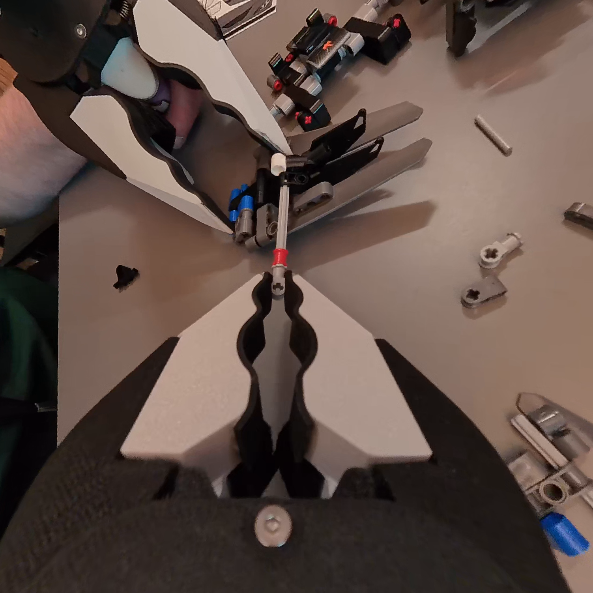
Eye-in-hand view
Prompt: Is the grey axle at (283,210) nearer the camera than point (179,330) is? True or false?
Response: true

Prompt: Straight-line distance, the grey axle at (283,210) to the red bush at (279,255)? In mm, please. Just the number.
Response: 24

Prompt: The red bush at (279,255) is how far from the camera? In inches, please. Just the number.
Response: 5.9

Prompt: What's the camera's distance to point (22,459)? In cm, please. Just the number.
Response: 22.8

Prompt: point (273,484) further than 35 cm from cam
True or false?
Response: false

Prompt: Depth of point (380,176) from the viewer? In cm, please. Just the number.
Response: 15.0

